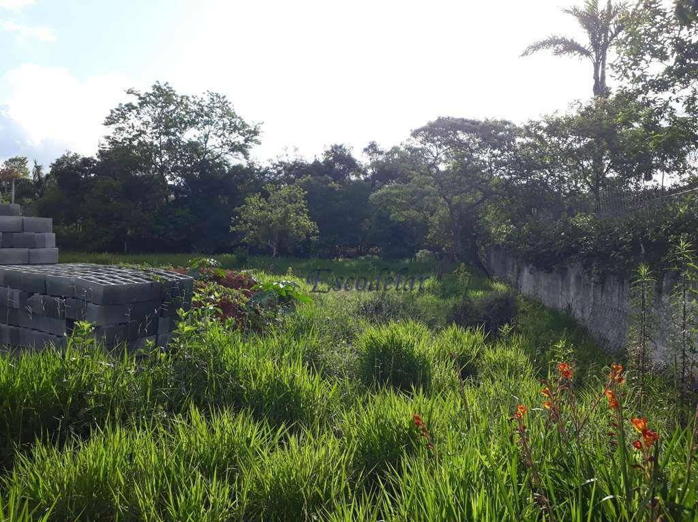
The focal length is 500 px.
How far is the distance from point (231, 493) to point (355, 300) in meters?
6.90

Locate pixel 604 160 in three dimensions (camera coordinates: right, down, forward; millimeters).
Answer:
(6106, -2413, 11844)

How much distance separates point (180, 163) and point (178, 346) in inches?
953

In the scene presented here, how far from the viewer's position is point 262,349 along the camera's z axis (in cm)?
496

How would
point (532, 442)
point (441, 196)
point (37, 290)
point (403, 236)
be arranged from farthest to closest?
point (403, 236) > point (441, 196) > point (37, 290) > point (532, 442)

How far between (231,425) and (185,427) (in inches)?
16.4

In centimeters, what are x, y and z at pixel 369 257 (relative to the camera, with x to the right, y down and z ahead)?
(100, -16, 2388)

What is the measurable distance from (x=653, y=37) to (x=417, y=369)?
6439mm

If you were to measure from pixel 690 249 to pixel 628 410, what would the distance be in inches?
127

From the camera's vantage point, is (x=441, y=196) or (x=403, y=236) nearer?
(x=441, y=196)

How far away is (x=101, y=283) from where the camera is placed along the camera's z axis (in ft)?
16.8

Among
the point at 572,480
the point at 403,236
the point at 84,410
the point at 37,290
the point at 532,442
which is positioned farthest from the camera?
the point at 403,236

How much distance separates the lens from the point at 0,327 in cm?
602

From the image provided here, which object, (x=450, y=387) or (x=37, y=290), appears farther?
(x=37, y=290)

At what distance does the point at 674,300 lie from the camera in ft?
16.1

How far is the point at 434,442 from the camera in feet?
9.30

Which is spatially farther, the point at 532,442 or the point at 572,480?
the point at 532,442

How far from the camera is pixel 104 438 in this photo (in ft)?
10.0

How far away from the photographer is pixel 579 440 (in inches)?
80.9

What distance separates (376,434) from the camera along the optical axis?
3.17 m

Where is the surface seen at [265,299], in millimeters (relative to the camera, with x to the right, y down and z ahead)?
(-1285, 588, 7621)

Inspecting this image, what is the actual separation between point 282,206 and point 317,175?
333 inches

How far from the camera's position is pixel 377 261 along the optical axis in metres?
22.1
